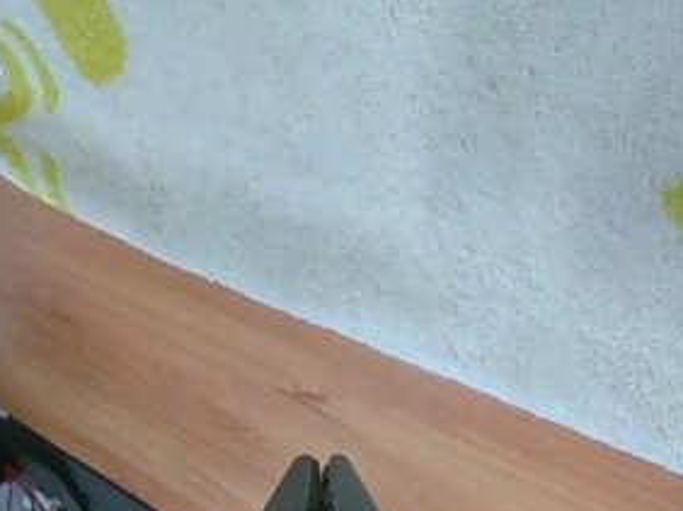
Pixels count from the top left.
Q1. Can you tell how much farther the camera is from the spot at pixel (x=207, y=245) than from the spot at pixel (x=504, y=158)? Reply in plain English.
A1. Compared with the spot at pixel (x=504, y=158), the spot at pixel (x=207, y=245) is farther from the lens by 72 mm.

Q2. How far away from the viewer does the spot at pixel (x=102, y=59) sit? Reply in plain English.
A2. From the viewpoint of this photo, the spot at pixel (x=102, y=59) is 210 mm away.

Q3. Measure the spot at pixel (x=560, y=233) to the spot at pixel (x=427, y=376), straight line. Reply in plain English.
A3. The straight-line distance between the spot at pixel (x=560, y=233) and the spot at pixel (x=427, y=376) is 74 mm.

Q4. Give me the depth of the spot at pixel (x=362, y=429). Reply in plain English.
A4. Along the camera's viewing axis, the spot at pixel (x=362, y=429) is 270 mm out.

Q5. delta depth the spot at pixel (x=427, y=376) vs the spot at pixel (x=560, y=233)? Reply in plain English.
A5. From the camera, the spot at pixel (x=427, y=376) is more distant than the spot at pixel (x=560, y=233) by 63 mm.

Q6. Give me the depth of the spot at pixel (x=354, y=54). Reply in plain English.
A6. Seen from the camera, the spot at pixel (x=354, y=54) lies at a depth of 166 mm.

